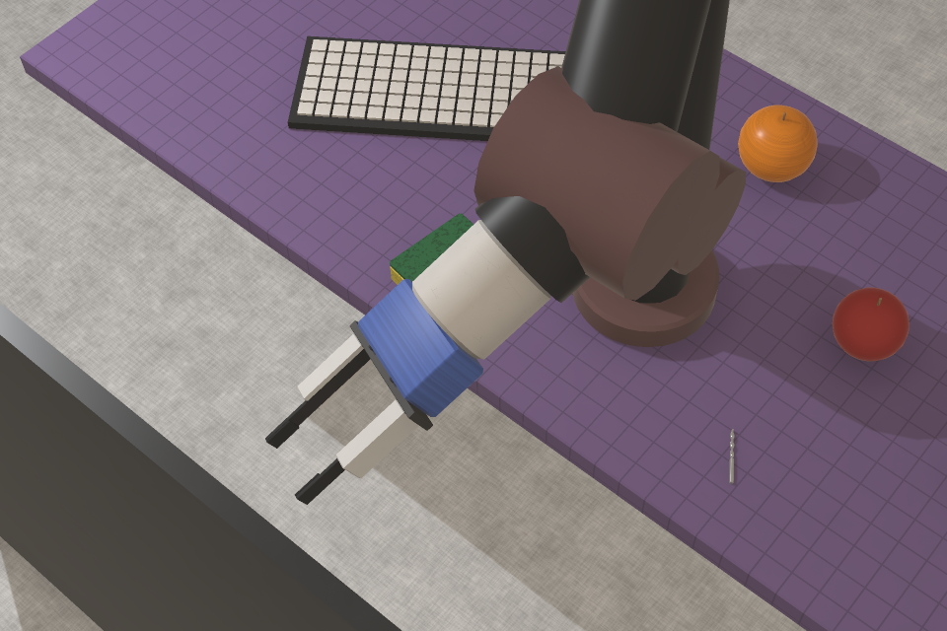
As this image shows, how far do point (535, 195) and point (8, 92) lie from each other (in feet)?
6.466

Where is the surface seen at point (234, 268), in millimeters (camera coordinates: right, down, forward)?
(-400, -78, 2381)

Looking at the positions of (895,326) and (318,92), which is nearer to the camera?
(895,326)

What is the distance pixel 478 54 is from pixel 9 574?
1077 millimetres

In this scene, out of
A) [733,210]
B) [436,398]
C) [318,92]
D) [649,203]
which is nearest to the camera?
[649,203]

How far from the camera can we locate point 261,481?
7.074 feet

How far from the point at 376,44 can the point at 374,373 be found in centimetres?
78.0

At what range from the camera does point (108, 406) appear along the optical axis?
3.621 ft

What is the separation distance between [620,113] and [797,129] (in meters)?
0.604

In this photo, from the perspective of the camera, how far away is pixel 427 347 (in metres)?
0.917

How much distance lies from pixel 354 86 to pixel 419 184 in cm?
14.9

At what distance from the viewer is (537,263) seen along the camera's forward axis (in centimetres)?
89.4

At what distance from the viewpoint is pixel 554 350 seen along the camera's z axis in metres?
1.380

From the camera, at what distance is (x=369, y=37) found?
1620 mm

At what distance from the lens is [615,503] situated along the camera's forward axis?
212.7 centimetres

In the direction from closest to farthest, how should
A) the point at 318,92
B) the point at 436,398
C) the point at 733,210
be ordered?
the point at 436,398 → the point at 733,210 → the point at 318,92

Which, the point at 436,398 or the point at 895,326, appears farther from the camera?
the point at 895,326

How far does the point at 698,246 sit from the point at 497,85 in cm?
37.9

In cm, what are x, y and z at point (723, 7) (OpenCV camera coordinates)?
(18.5, -22.8, 105.2)

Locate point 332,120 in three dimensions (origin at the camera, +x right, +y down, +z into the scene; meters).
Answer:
(-0.151, -0.210, 1.532)

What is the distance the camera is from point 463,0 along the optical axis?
1.652 metres

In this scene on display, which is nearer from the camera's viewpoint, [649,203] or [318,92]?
[649,203]

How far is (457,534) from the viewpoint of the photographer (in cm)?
210.2
